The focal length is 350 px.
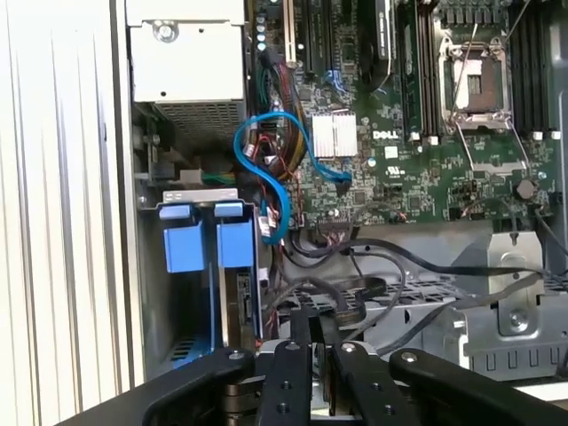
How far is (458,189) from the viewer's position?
1.198 feet

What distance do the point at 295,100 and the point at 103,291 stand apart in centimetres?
26.2

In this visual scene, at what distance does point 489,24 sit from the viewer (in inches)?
14.54

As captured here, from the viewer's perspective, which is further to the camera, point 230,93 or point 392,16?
point 392,16

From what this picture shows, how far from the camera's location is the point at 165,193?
0.207m

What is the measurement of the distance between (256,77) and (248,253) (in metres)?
0.173

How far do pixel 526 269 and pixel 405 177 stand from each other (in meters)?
0.139

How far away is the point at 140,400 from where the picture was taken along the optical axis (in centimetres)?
8.1

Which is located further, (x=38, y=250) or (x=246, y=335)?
(x=38, y=250)

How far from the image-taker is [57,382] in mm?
341

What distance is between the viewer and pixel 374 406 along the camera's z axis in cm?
7.6

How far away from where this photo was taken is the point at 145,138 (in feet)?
0.727

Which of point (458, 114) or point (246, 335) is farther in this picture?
point (458, 114)

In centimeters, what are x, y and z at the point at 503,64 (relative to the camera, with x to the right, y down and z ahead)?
(23.5, -16.4, 37.1)

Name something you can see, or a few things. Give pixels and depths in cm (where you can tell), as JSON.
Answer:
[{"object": "blue wire", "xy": [260, 171]}, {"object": "board", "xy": [426, 169], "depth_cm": 36.5}, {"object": "black wire", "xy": [374, 287]}]

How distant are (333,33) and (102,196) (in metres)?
0.285

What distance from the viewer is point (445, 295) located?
0.997 feet

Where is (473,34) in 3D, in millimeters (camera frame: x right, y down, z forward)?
(200, -194, 366)
